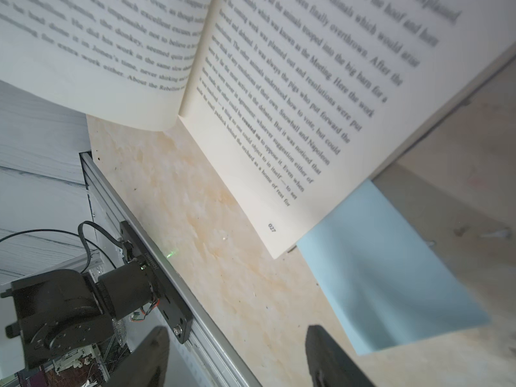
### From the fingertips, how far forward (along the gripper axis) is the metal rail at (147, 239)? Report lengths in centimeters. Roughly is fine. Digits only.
20

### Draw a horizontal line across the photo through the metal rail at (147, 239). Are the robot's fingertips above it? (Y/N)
N

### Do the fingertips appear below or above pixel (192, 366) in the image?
above

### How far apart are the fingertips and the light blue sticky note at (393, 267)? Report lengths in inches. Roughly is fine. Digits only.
3

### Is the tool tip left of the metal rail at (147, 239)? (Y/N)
N

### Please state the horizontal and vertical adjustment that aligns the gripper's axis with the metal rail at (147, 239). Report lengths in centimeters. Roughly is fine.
left by 14, down by 10

